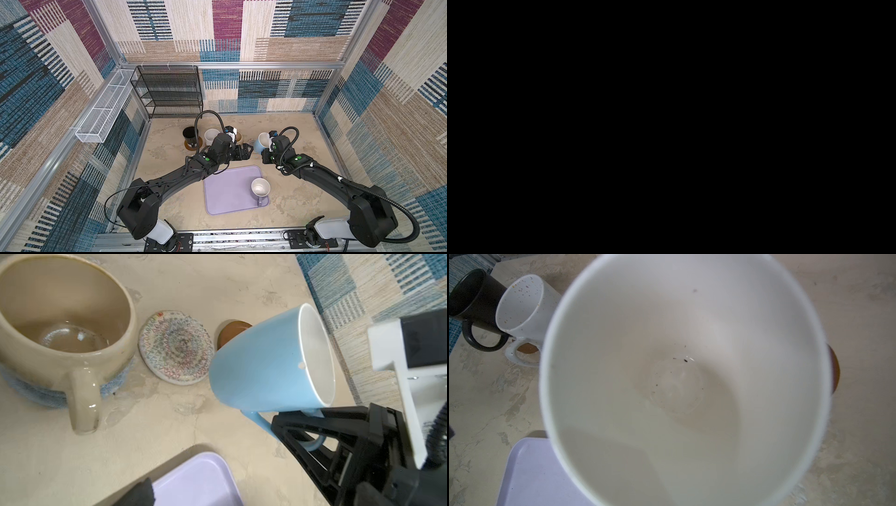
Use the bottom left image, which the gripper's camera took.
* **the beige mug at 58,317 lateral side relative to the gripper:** left
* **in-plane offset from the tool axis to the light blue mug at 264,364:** 0.010 metres to the right, 0.016 metres up
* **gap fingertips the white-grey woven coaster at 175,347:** 0.250 metres
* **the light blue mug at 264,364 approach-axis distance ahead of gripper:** 0.090 metres
